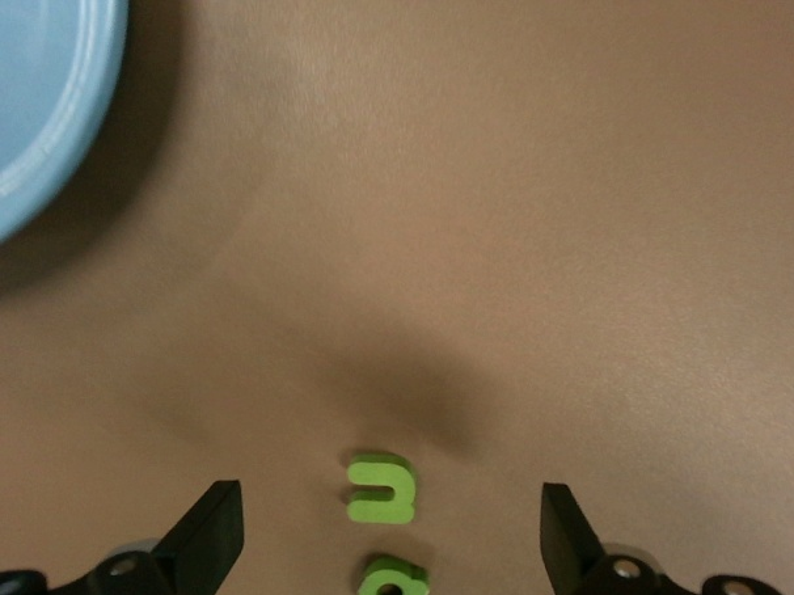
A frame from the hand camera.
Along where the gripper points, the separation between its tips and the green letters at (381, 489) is 2.4 cm.
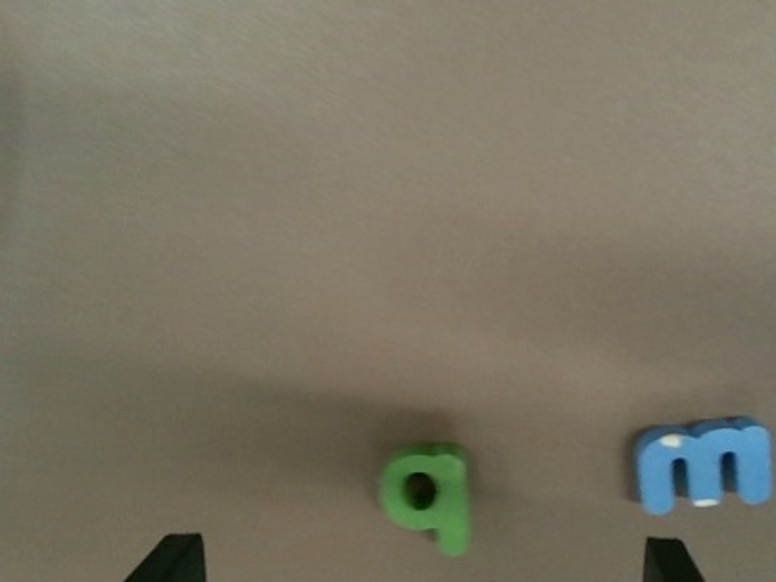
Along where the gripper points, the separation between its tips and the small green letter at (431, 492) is 5.5 cm.
